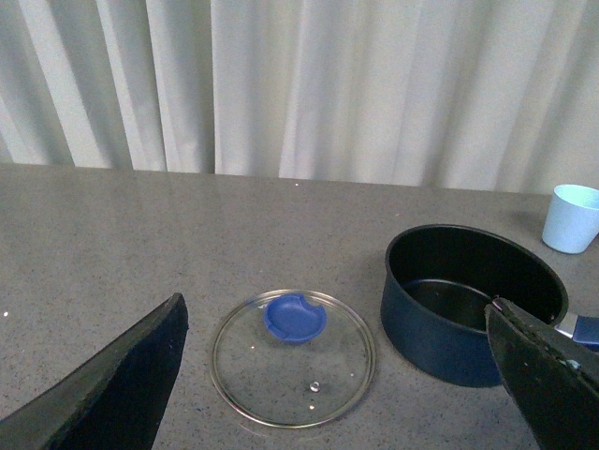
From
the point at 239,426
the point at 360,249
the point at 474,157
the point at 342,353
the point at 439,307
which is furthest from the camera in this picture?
the point at 474,157

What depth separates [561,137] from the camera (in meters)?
0.673

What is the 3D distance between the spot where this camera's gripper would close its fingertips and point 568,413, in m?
0.055

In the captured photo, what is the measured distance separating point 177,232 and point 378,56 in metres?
0.431

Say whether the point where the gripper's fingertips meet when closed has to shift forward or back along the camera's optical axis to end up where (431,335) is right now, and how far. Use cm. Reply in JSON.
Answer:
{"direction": "forward", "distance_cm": 23.0}

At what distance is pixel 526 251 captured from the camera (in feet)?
1.312

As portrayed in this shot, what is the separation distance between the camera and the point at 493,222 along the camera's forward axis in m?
0.621

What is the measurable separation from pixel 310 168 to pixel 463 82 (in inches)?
12.21

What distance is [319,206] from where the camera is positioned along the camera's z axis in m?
0.657

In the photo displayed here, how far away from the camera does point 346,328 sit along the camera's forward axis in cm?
41.4

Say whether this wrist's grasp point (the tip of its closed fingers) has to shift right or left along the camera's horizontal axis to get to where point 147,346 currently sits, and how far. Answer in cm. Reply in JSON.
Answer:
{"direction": "left", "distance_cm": 4.1}

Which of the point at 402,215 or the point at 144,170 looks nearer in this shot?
the point at 402,215

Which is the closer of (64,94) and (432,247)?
(432,247)

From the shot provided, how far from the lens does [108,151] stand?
755 millimetres

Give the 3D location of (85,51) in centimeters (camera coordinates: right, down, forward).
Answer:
(-37.6, -31.6, 65.2)

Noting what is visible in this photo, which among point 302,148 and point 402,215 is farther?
point 302,148

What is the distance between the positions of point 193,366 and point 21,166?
692mm

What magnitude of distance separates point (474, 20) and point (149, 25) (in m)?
0.517

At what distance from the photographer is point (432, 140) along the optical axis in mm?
697

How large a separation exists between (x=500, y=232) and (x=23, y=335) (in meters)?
0.658

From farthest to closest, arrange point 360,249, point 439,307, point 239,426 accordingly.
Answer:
point 360,249 > point 439,307 > point 239,426

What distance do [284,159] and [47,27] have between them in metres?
0.449

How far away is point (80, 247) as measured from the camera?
541 mm

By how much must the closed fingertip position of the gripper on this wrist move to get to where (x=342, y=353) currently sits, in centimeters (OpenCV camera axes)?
(3.6, 10.5, 28.2)

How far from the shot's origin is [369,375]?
36.0 cm

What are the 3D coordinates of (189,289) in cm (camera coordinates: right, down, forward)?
(-13.6, 7.3, 46.6)

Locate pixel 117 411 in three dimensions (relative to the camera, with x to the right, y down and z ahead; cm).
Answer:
(-3.4, 3.4, 6.9)
